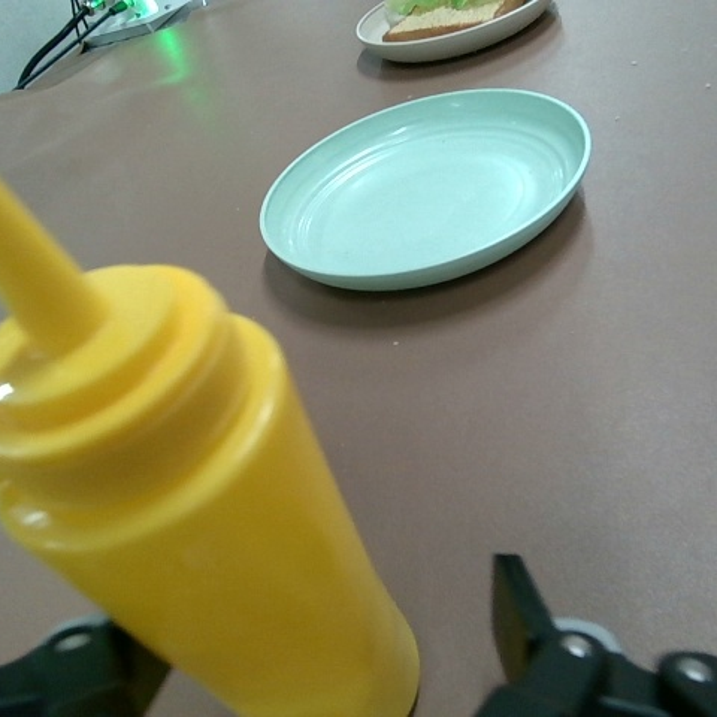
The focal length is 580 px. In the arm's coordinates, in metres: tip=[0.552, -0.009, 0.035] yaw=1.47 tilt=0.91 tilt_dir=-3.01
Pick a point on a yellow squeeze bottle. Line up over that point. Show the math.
Yellow squeeze bottle: pixel (132, 417)
Going straight down, the gripper lands at: (348, 571)
Error right in the image: about 0.009 m (measured parallel to the ground, though from here the point appears left of the landing spot)
Error up in the image: about -0.025 m (measured parallel to the ground, though from here the point appears above the landing spot)
Image right, in the arm's axes = (cos(yaw), sin(yaw)) = (cos(1.47), sin(1.47)) = (0.101, 0.995)
Image up, in the arm's axes = (-sin(yaw), cos(yaw)) = (-0.995, 0.101)
Move = error right * image right + error up * image up = 0.009 * (0.101, 0.995) + (-0.025) * (-0.995, 0.101) = (0.026, 0.006) m
Goal = tip + move = (0.552, -0.009) + (0.026, 0.006) = (0.578, -0.003) m
Distance to move = sqrt(0.026^2 + 0.006^2) = 0.027 m
Lined up before moving (within 0.02 m)? 0.027 >= 0.02, so no
